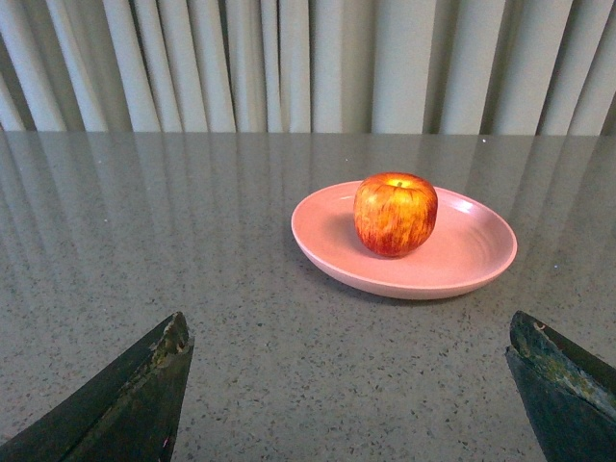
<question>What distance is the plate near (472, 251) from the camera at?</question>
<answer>33.7 cm</answer>
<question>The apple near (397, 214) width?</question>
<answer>6.5 cm</answer>
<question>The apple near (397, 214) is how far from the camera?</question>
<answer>29.5 cm</answer>
